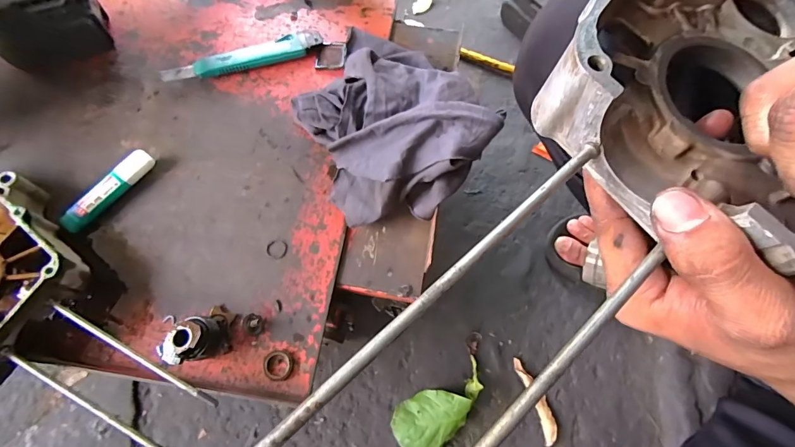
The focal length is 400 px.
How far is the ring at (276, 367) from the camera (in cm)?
37.2
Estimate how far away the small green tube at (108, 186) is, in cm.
41.7
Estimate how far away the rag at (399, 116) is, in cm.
44.4
